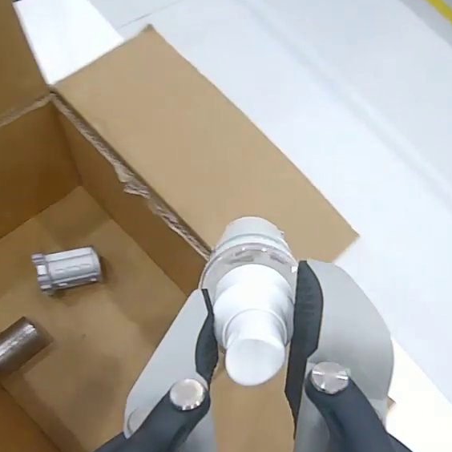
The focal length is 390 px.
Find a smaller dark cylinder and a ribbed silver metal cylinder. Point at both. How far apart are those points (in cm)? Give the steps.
Smaller dark cylinder: at (15, 345), depth ~ 38.9 cm
Ribbed silver metal cylinder: at (66, 269), depth ~ 41.4 cm
Difference across the image ~ 8.6 cm
Depth difference = 41.4 - 38.9 = 2.5 cm
Total distance = sqrt(difference across the image**2 + depth difference**2) = sqrt(8.6**2 + 2.5**2) = 9.0 cm
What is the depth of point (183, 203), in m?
0.34
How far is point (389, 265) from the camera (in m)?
1.28
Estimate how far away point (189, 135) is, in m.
0.36
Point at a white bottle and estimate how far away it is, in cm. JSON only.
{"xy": [248, 260], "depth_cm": 12.3}
